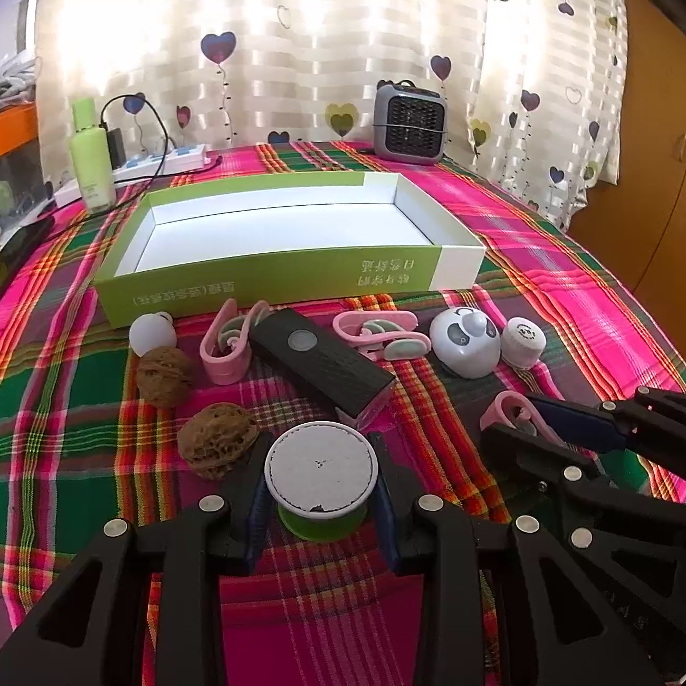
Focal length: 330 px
[request] If this photo were flipped top-to-bottom, would the small grey heater at [408, 124] be to the right or left of the white power strip at [182, 160]?
[reply] right
[request] If a gradient fades the image to black at its top edge, which of the pink clip at [224, 370] or the small grey heater at [408, 124] would be dimmed more?
[reply] the small grey heater
[request] If the arm picks up objects in order from the left of the image to the right, which does it grab first, the small grey heater at [408, 124] or the white power strip at [182, 160]?
[reply] the white power strip
[request] If this photo were flipped upside down, would the white power strip at [182, 160] appear above the pink clip at [224, 370]?
[reply] no
